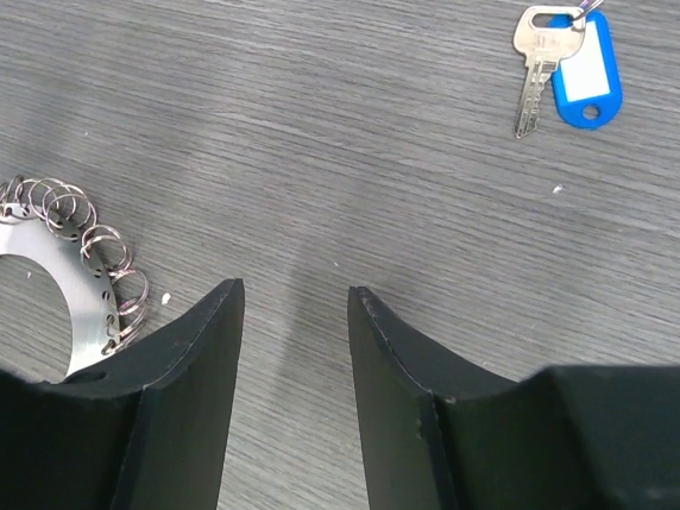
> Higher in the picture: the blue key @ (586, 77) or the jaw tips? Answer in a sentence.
The blue key @ (586, 77) is higher in the picture.
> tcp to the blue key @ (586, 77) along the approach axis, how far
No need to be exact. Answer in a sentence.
The along-axis distance from the fingertips to the blue key @ (586, 77) works out to 8 cm.
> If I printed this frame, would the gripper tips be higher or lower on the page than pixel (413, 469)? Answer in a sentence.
In the frame, the gripper tips appear higher than pixel (413, 469).
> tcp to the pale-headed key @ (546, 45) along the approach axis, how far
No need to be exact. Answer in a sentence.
The along-axis distance from the fingertips to the pale-headed key @ (546, 45) works out to 9 cm.
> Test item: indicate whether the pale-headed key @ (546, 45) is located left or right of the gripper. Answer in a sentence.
Compared with the jaws, the pale-headed key @ (546, 45) is off to the right.
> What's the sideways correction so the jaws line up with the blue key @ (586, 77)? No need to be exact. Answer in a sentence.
With respect to the gripper tips, the lateral displacement of the blue key @ (586, 77) is 11 cm right.
